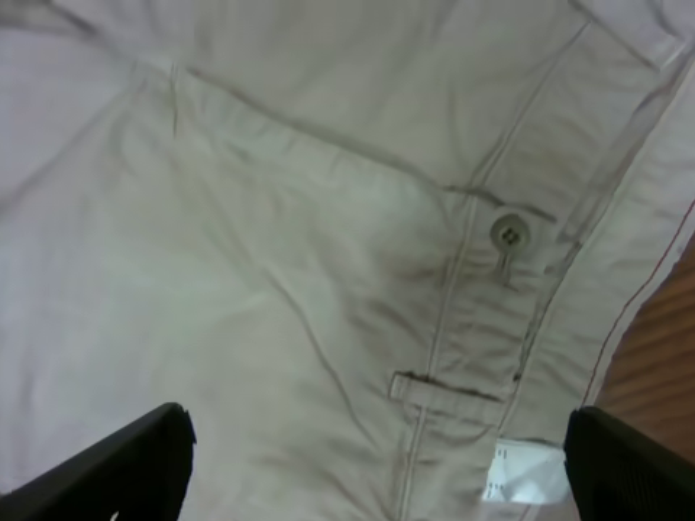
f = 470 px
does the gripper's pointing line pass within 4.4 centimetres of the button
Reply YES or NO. NO
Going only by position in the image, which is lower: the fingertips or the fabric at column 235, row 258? The fingertips are lower in the image.
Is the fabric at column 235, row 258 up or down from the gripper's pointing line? Shift down.
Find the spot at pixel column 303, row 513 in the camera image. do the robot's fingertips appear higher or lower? The robot's fingertips are higher in the camera image.
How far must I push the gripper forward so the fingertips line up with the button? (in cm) Something like 14 centimetres.
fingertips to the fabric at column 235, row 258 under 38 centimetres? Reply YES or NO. YES
